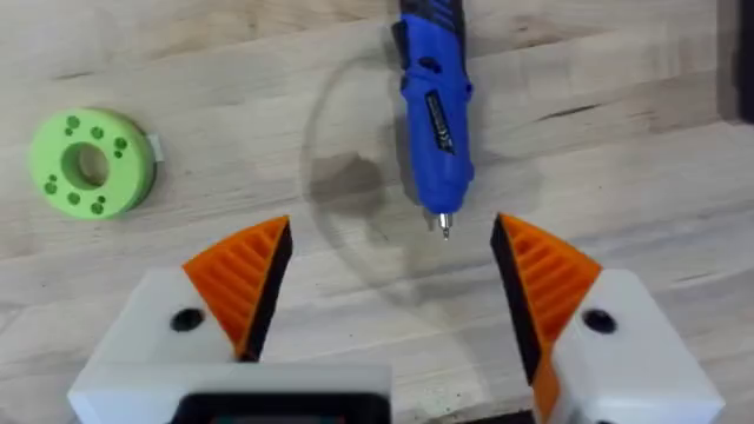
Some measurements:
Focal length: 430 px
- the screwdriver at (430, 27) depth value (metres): 0.313
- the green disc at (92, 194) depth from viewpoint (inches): 13.6
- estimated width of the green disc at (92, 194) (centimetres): 9.2
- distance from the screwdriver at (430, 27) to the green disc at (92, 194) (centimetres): 29.6
